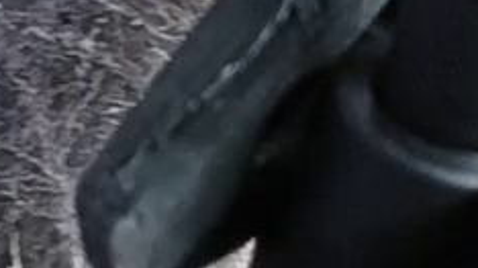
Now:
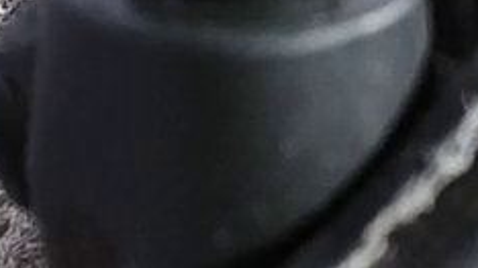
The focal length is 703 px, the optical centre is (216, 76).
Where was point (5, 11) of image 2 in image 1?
out of view
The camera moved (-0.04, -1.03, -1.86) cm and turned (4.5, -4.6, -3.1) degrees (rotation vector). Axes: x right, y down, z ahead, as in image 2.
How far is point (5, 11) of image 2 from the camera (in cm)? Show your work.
Same point in image 1: out of view, so can't triangulate
Depth ≈ 49.2 cm
